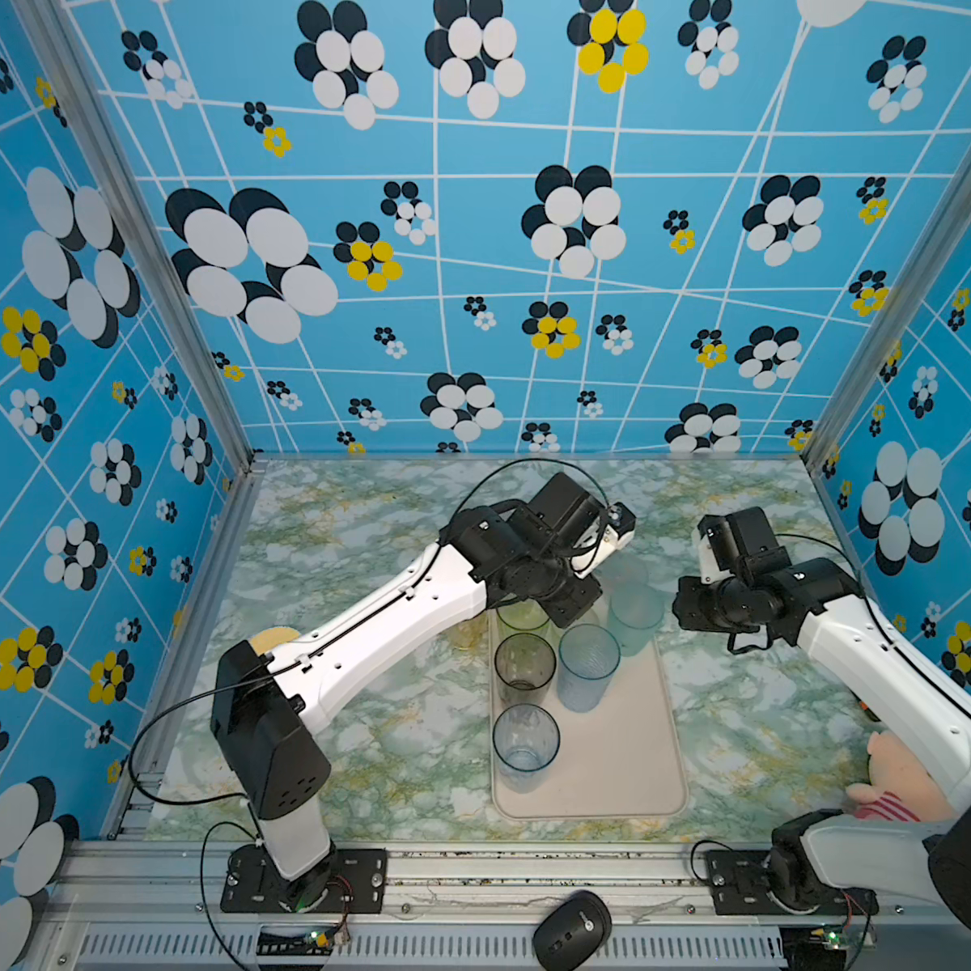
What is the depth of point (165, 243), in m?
0.921
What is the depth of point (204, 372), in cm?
107.7
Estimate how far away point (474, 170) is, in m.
0.852
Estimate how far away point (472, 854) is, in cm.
78.7
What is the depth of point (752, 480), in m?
1.188
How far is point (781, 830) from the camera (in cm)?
67.7
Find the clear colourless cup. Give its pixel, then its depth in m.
(622, 569), 0.977 m
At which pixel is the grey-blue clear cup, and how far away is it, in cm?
(524, 746), 84.2 cm
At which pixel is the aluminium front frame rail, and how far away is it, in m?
(477, 905), 0.739 m
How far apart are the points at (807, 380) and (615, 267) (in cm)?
45.2
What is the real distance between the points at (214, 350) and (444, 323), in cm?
42.2
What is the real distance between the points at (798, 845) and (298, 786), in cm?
54.2
